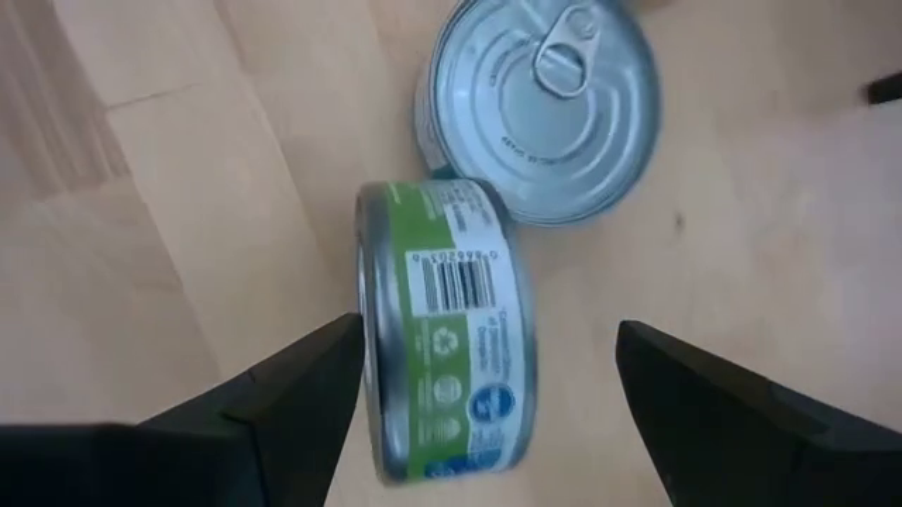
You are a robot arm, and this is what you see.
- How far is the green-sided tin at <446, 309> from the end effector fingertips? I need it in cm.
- About 1.9 cm.
